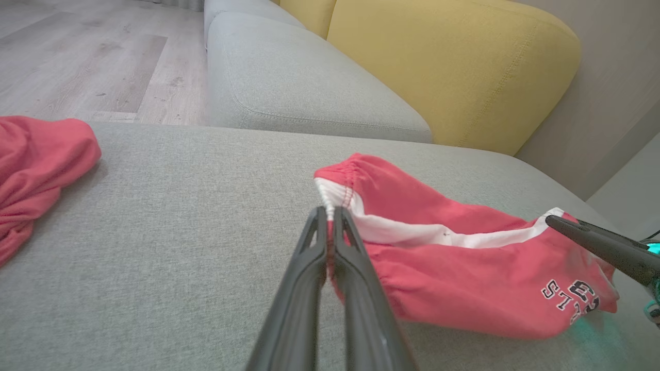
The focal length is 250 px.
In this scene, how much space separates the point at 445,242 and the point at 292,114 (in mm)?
418

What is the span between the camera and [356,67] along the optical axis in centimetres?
90.0

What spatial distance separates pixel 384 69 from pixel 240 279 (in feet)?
3.293

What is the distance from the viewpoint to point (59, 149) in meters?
0.184

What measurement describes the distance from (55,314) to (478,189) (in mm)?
456

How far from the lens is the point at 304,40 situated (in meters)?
0.980

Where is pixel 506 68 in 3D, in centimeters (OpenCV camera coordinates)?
(43.0, -31.3, 59.4)

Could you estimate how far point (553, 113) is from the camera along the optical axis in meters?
0.742

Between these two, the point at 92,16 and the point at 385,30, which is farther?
the point at 92,16

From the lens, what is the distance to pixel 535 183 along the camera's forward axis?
0.485 meters

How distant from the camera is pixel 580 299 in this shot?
201 mm

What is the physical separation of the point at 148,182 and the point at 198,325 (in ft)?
0.468

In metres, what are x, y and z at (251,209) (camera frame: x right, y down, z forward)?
(-0.070, 0.012, 0.224)

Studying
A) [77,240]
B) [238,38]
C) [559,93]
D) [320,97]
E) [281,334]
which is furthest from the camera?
[238,38]

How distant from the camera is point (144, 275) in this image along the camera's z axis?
15.9cm

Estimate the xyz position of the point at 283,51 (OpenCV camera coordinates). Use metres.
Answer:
(-0.143, -0.445, 0.760)

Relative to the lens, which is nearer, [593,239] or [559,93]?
[593,239]

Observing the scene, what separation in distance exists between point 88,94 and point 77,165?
46.60 inches

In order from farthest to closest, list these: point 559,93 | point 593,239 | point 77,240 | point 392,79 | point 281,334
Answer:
point 392,79
point 559,93
point 593,239
point 77,240
point 281,334

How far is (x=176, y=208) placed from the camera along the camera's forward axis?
0.205m

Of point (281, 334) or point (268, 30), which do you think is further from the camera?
point (268, 30)

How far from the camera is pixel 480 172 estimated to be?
43.4cm

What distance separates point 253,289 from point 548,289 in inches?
9.42
